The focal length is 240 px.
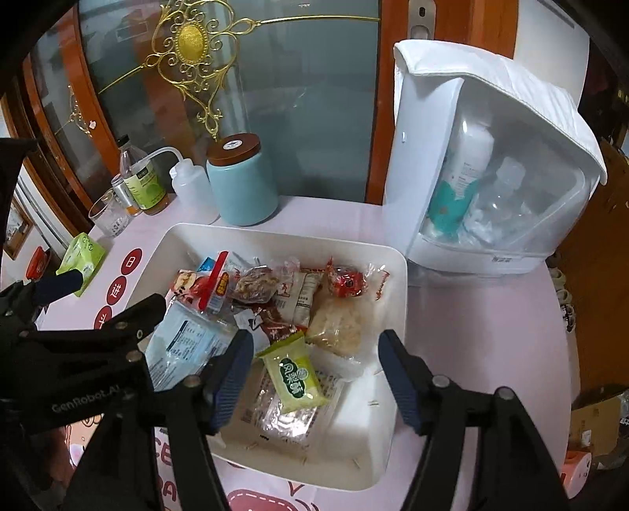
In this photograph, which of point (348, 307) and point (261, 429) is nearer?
point (261, 429)

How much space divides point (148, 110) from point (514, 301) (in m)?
0.782

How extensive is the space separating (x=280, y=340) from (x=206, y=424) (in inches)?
6.02

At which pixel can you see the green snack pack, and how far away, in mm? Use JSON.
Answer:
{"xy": [295, 377], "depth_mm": 195}

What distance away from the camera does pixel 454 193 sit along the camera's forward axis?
22.0cm

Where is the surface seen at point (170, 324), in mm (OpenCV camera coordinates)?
(-164, 62, 232)

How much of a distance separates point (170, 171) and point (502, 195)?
511 mm

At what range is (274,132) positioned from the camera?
37.6 cm

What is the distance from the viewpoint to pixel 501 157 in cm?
16.4

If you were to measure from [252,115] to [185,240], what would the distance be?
0.244 metres

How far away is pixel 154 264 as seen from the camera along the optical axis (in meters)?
0.269

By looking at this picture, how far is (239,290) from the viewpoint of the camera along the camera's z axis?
27.5 centimetres

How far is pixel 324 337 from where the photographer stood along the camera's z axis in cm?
24.6

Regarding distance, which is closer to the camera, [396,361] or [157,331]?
[396,361]

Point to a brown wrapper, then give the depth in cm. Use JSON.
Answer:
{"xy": [275, 322], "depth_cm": 25.5}

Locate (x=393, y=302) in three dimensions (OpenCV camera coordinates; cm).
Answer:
(8.7, 3.6, 25.8)

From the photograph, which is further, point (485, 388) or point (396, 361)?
point (485, 388)

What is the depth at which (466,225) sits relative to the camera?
0.235 m

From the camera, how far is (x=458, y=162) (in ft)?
0.623
